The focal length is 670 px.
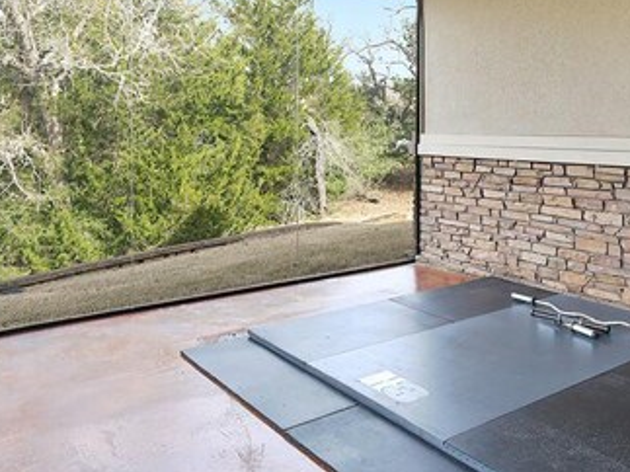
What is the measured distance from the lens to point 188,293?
20.1ft

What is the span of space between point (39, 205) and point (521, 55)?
4.33 metres

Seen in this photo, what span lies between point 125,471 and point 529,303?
11.7 ft

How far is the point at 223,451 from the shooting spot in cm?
312

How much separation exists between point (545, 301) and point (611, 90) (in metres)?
1.76

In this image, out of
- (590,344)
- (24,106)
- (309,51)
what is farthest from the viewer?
(309,51)

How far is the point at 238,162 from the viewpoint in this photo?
6554 millimetres

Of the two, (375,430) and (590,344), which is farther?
(590,344)

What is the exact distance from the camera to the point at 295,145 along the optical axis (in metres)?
6.89

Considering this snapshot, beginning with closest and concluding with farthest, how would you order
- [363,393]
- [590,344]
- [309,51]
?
[363,393]
[590,344]
[309,51]

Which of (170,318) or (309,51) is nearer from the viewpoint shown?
(170,318)

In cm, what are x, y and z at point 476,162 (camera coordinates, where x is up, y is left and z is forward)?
(71, -160, 665)

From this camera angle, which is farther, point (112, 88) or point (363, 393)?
point (112, 88)

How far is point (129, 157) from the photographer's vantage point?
5.79 metres

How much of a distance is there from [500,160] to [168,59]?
315cm

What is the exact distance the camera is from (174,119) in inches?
238

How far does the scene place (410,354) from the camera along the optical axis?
4202 millimetres

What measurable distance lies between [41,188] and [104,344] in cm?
148

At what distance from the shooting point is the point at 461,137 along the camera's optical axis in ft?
22.1

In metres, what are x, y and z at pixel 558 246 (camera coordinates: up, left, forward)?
(-0.10, -2.14, 5.84)

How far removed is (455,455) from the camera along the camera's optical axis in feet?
9.52

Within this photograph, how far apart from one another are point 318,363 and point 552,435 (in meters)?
1.49

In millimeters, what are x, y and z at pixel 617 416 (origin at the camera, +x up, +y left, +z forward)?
(-899, -1505, 3233)
